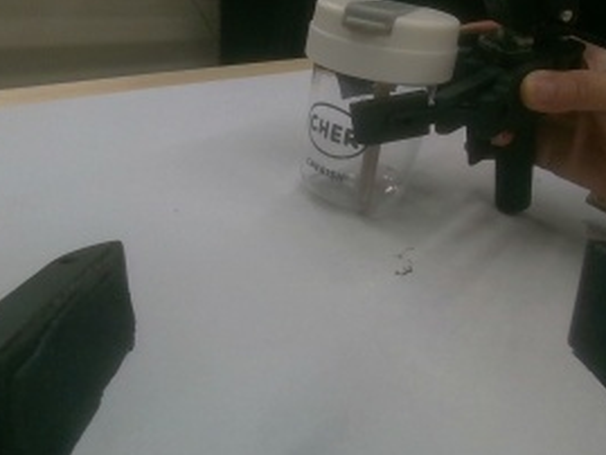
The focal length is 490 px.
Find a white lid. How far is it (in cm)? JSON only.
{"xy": [384, 41], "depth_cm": 23.7}
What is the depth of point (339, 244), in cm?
27.4
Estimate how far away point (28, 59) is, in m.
1.40
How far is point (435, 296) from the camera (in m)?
0.25
